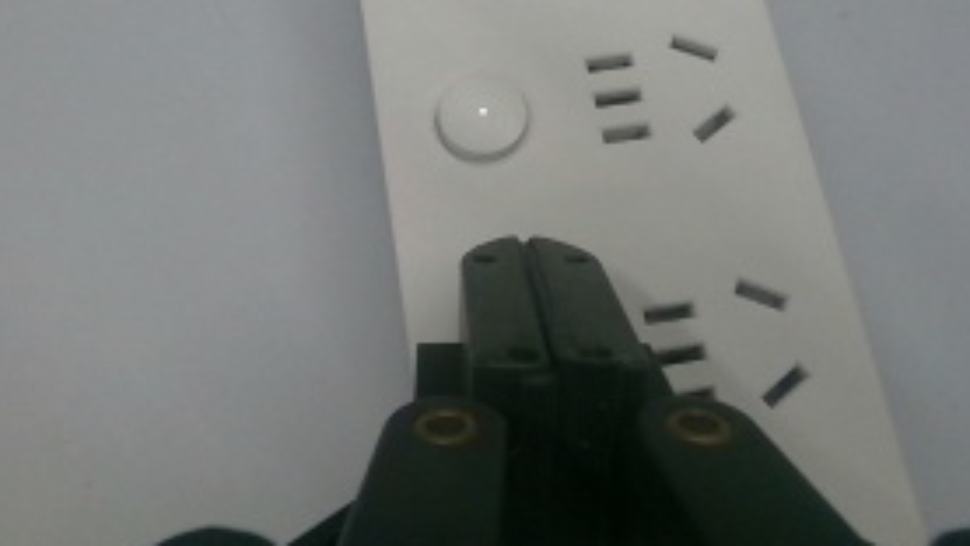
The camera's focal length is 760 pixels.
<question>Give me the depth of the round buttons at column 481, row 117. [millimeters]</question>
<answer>around 118 millimeters</answer>
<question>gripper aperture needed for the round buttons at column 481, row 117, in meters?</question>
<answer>around 0.014 meters</answer>
